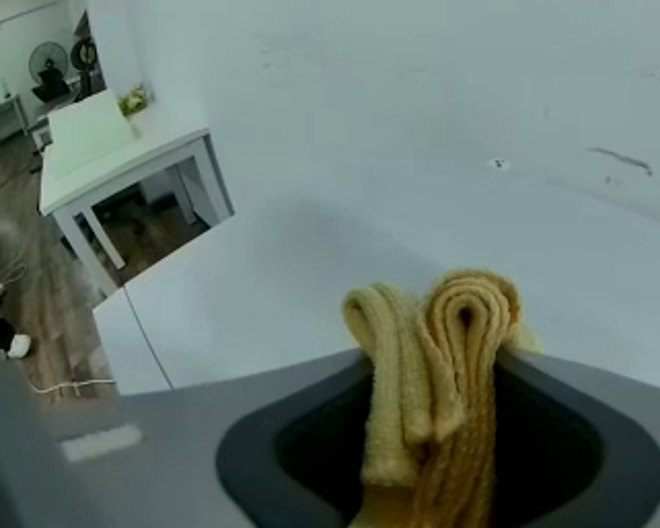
the spot at pixel (537, 163) observed depth	30.5 cm.
farther from lens, the yellow cloth seen at (434, 374) or the spot at pixel (410, 35)	The spot at pixel (410, 35).
range the spot at pixel (295, 101) to the yellow cloth seen at (434, 374)	65.1 cm.
foreground pick, the spot at pixel (212, 165) vs the spot at pixel (295, 101)	The spot at pixel (295, 101).
front-most of the spot at pixel (482, 116), the spot at pixel (373, 364)	The spot at pixel (373, 364).
camera range to the spot at pixel (560, 5)	18.1 cm.
